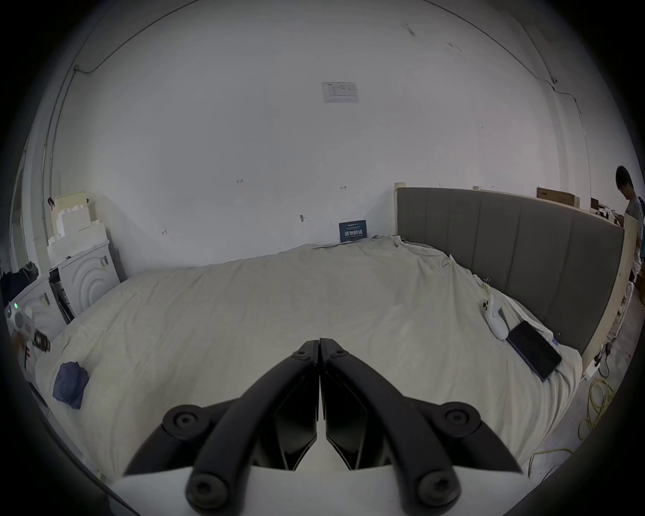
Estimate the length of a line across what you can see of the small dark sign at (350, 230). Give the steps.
Actual size ≈ 17.2 cm
Edges: (340, 232), (366, 229)
Size in the image = sqrt((366 - 340)^2 + (232 - 229)^2) = 26 px
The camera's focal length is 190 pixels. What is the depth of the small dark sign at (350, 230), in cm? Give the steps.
Depth = focal length * actual size / size in the image = 190 * 17.2 / 26 = 125.7 cm
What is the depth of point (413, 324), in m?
0.410
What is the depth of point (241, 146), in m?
0.935
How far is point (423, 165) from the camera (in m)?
1.103
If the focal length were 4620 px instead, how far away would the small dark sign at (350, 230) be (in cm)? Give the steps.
Depth = focal length * actual size / size in the image = 4620 * 17.2 / 26 = 3056.3 cm
